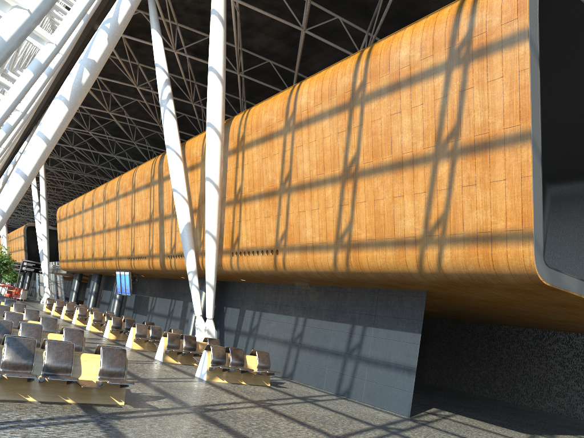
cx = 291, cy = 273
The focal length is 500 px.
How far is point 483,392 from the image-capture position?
22.0 m

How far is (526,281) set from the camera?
28.1ft

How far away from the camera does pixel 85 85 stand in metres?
13.7

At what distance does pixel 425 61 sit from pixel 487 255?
3973 mm

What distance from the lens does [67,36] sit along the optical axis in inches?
205

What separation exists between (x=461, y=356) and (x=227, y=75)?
24056mm

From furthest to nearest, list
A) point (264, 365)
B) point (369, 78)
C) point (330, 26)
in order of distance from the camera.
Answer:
point (330, 26)
point (264, 365)
point (369, 78)

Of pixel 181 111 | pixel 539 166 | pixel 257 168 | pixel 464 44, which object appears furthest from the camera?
pixel 181 111

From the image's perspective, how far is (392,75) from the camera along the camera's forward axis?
34.2ft

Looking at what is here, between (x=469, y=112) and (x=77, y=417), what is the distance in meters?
8.05

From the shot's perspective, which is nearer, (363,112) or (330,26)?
(363,112)

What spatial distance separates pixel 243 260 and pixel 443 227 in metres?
7.85

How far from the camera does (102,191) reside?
96.5 feet

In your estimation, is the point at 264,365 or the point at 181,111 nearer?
the point at 264,365

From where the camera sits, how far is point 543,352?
20.2m

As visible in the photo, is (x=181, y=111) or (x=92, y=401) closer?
(x=92, y=401)

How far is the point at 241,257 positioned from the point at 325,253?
433cm

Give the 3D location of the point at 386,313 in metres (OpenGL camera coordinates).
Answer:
(2.46, -1.05, -13.08)

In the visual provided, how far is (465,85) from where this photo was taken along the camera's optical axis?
902 cm

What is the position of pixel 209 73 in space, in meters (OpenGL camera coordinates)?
(-2.58, 6.24, -15.65)

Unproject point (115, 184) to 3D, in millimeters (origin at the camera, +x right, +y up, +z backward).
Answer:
(-9551, 4821, -27206)

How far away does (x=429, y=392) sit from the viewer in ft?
63.8

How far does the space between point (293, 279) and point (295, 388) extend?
10.7ft
